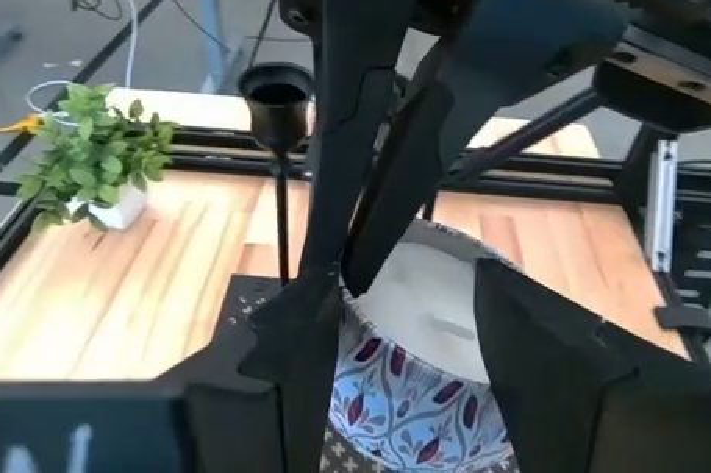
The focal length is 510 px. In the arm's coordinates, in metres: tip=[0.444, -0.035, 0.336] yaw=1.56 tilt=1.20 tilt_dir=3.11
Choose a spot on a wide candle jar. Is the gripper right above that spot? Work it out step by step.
Wide candle jar: pixel (408, 380)
Going straight down, the gripper lands at: (403, 323)
Error right in the picture: about 0.000 m
Error up in the picture: about -0.016 m
Picture right, in the arm's axes = (cos(yaw), sin(yaw)) = (cos(1.56), sin(1.56)) = (0.011, 1.000)
Picture up, in the arm's axes = (-sin(yaw), cos(yaw)) = (-1.000, 0.011)
Move = error right * picture right + error up * picture up = 0.000 * (0.011, 1.000) + (-0.016) * (-1.000, 0.011) = (0.016, 0.000) m
Goal = tip + move = (0.444, -0.035) + (0.016, 0.000) = (0.460, -0.035) m
Distance to move = sqrt(0.016^2 + 0.000^2) = 0.016 m
Lined up (within 0.02 m)? 0.016 < 0.02, so yes
